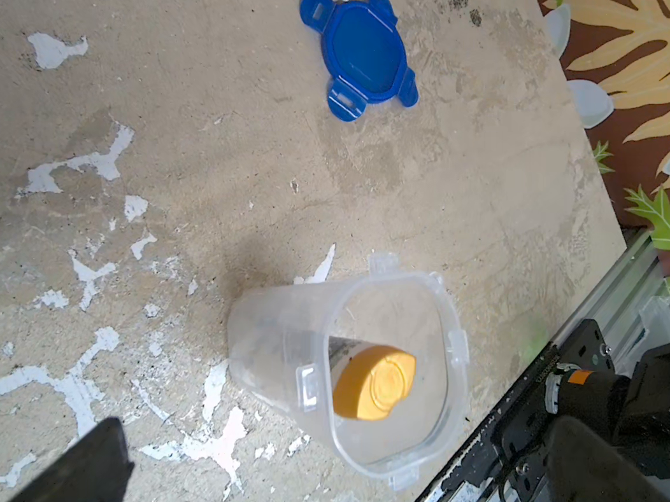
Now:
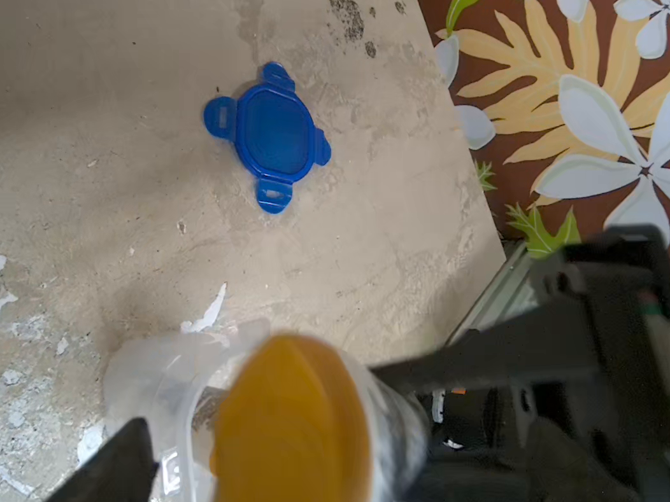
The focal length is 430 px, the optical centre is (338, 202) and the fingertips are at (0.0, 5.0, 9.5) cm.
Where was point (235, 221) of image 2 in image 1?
[343, 184]
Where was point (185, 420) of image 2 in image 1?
[321, 351]
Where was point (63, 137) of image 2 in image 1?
[193, 96]
